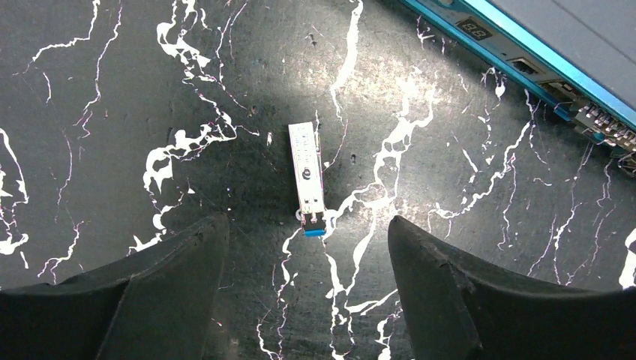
Point column 308, row 122 has a depth from the camera of 6.9 inches.
In this image, the depth of point column 109, row 60 is roughly 6.9 inches.
Point column 464, row 40 is at a depth of 7.0 inches.
Weighing point column 172, row 22 against point column 486, row 238 for camera distance, the nearer is point column 172, row 22.
From where the picture was taken, point column 534, row 241 is about 8.5 inches away.
Point column 273, row 246 appears at a camera distance of 8.1 inches.
Taking depth into account, point column 109, row 60 and point column 308, row 122 are 4.5 inches apart.
Straight-line distance, point column 464, row 40 to point column 486, row 238: 4.9 inches.
